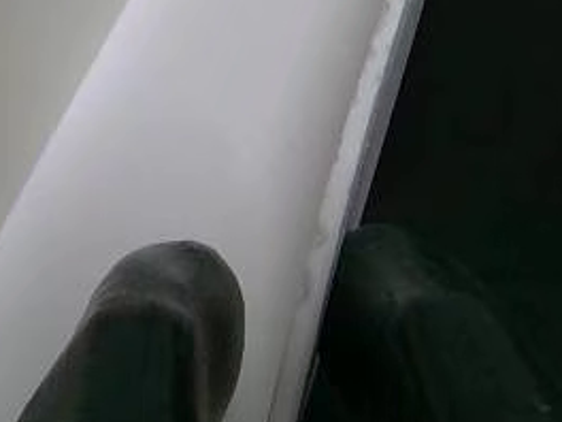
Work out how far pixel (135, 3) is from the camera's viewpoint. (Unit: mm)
177 mm

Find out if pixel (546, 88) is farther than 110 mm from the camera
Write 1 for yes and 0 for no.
1

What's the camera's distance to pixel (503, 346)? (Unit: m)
0.071 m

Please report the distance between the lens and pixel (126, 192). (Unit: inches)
5.9 in

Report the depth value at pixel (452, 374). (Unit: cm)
6.8 cm

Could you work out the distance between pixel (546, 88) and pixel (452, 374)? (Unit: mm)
97 mm

